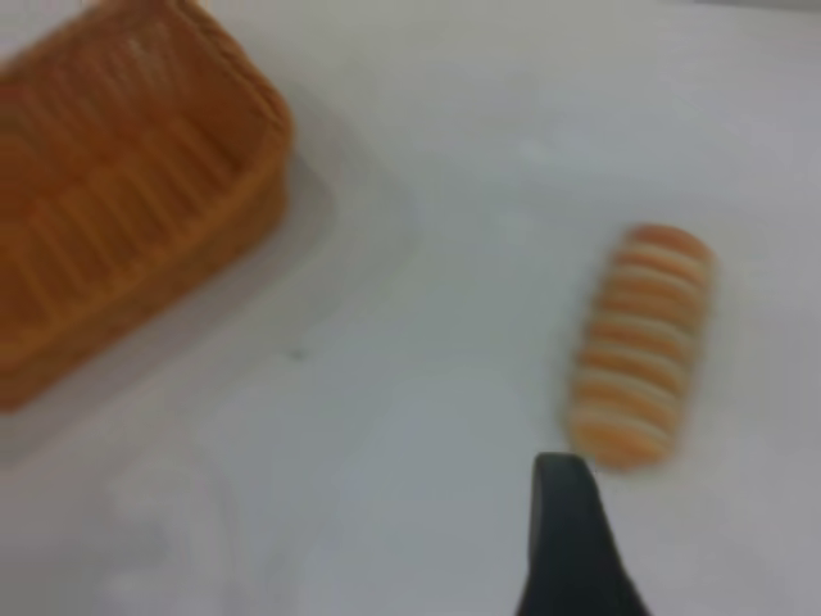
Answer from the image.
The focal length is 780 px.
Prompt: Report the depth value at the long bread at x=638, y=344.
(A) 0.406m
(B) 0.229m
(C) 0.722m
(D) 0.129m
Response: (A) 0.406m

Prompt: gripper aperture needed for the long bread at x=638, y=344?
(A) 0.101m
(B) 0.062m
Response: (B) 0.062m

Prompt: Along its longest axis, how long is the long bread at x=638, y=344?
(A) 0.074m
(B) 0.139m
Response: (B) 0.139m

